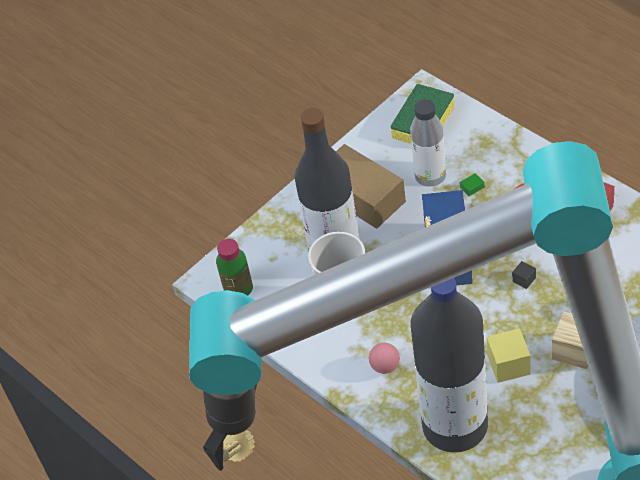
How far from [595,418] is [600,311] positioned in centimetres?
47.8

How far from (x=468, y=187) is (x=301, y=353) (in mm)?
369

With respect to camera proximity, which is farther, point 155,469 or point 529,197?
point 155,469

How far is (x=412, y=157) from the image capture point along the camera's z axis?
2286 mm

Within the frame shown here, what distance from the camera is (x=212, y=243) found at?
11.133 feet

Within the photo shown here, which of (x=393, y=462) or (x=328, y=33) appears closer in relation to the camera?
(x=393, y=462)

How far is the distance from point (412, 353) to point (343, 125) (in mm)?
1580

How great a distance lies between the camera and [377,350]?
201.9cm

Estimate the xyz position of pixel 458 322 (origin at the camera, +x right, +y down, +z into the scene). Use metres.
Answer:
(0.164, 0.098, 1.761)

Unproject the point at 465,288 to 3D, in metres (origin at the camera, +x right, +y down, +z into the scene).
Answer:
(0.208, 0.069, 2.118)

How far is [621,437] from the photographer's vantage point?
1.721 m

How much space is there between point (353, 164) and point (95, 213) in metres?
1.398

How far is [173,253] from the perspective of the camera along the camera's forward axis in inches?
133.39

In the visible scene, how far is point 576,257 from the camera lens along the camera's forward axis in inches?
56.98

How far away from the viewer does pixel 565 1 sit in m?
3.758

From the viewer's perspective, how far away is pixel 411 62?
3684 mm

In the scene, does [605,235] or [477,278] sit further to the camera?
[477,278]

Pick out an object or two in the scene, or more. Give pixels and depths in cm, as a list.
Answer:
- box [372,187]: 218.7 cm
- bottle [427,145]: 217.3 cm
